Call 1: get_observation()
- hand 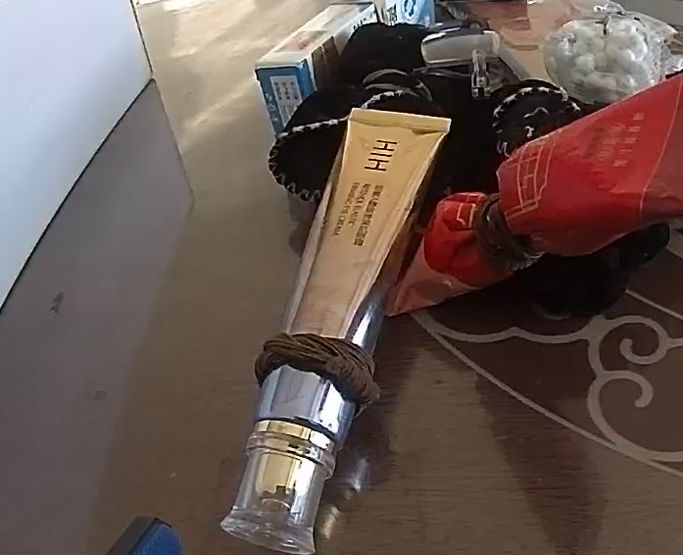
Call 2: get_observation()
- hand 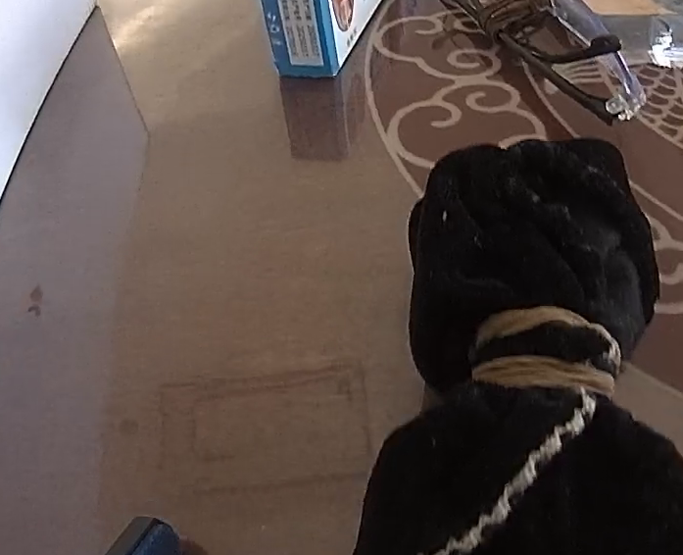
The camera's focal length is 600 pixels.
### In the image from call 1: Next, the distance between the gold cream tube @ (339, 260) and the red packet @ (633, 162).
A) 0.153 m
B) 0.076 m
B

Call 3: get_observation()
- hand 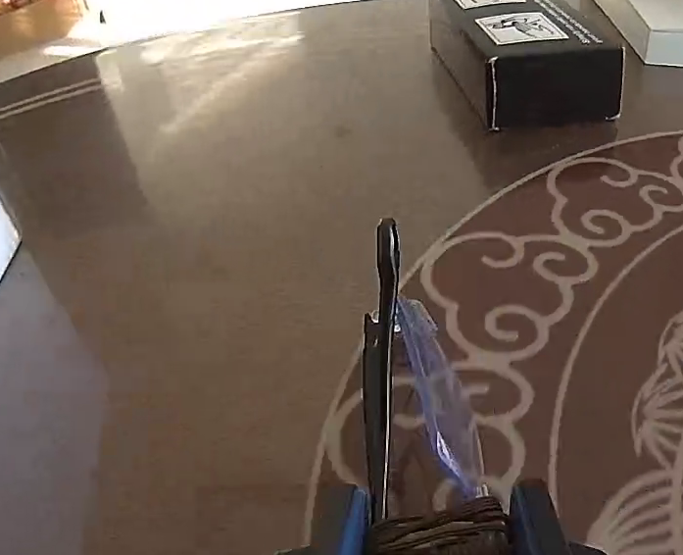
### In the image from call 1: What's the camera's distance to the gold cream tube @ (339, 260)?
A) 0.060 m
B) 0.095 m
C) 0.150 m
C

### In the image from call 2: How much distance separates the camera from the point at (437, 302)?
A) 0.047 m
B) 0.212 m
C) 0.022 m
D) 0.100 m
D

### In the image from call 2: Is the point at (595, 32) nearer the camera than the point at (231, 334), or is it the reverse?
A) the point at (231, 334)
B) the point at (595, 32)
A

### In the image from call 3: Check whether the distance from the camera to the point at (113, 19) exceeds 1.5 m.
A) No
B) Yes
B

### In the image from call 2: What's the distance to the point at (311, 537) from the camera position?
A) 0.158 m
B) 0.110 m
B

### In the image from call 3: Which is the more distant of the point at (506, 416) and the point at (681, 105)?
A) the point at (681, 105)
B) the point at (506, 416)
A

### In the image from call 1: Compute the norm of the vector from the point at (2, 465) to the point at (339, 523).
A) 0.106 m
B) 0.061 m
A

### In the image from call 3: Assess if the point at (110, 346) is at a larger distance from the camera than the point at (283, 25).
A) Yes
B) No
B

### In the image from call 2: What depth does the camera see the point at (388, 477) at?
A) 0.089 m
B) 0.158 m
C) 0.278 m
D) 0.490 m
A

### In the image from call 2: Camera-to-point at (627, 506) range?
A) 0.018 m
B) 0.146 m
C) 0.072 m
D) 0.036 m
C

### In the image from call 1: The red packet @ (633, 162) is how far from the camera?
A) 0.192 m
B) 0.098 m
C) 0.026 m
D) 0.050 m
B

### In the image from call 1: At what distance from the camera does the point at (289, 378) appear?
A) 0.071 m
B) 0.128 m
B

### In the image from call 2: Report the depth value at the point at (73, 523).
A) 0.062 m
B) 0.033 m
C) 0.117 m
C

